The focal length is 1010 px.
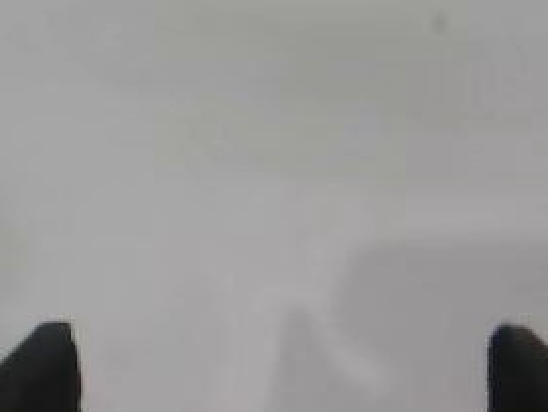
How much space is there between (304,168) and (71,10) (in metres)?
0.102

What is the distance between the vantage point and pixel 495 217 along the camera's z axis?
285 mm

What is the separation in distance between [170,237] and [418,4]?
4.13 inches

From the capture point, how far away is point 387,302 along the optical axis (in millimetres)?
287

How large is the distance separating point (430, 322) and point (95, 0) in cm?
15.6

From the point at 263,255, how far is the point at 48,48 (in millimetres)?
106

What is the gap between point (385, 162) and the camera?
29.7cm

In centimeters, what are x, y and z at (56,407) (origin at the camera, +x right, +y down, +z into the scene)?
(-2.3, 2.1, 11.0)

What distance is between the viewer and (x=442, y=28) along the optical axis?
0.305 meters

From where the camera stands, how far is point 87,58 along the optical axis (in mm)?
332

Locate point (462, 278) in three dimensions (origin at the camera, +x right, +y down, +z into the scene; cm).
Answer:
(5.2, 2.0, 28.3)

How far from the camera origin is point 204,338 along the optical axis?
11.68 inches

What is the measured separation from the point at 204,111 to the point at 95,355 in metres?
0.081

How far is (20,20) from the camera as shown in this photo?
0.343m

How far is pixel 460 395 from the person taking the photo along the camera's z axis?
27.5 cm

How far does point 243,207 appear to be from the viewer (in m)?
0.304

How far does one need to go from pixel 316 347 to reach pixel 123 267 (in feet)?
0.213

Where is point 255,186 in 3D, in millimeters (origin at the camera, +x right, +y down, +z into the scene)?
(-6, -6, 305)
